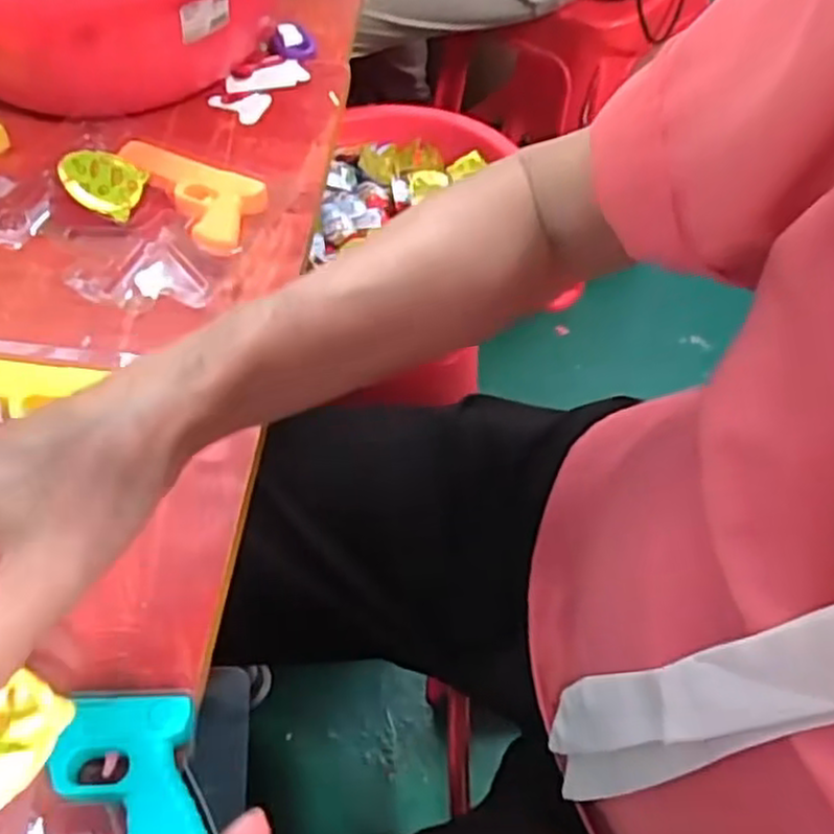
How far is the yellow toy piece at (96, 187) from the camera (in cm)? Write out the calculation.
Edges: (59, 161), (140, 202)
Physical size ≈ 5.7 cm
Size in pixels = sqrt((140 - 59)^2 + (202 - 161)^2) = 91 px
Focal length ≈ 770 px
Depth = focal length * physical size / size in pixels = 770 * 5.7 / 91 = 48.2 cm
